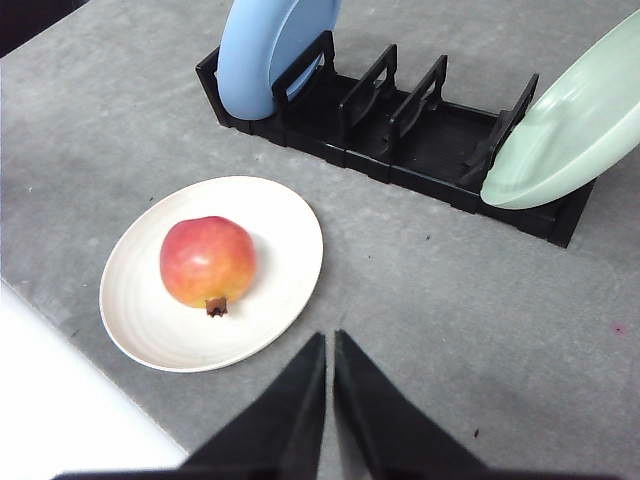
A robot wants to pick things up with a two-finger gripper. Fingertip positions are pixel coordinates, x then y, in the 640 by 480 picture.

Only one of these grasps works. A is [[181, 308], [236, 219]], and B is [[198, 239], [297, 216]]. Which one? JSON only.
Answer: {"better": "A", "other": "finger_hits_object"}

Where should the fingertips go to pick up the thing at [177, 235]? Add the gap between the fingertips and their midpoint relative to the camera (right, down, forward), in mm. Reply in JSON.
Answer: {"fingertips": [[156, 269], [259, 250]], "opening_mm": 87, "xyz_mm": [-99, 18, 371]}

